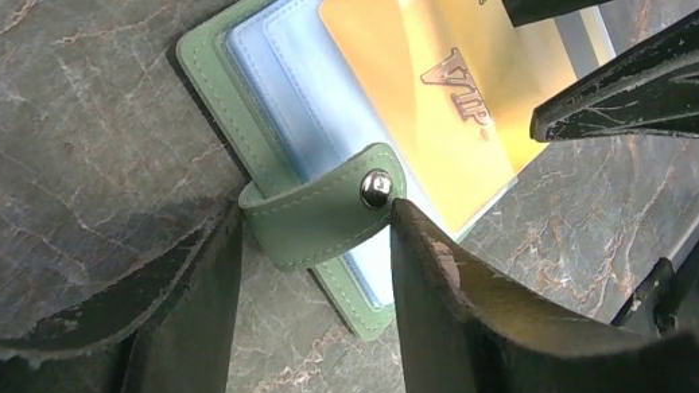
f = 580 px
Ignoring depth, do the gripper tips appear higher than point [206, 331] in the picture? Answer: yes
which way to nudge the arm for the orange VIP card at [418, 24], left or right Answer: right
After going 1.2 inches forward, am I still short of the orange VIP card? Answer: yes
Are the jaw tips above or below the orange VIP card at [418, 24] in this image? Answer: below
